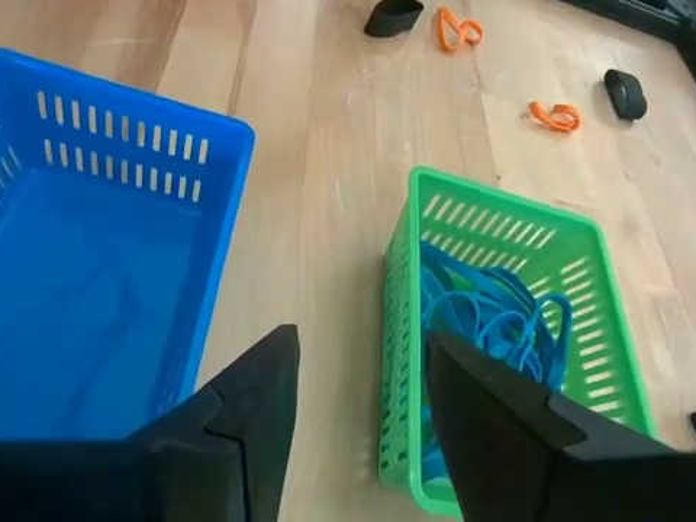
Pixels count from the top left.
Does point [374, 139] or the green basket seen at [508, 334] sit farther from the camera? Point [374, 139].
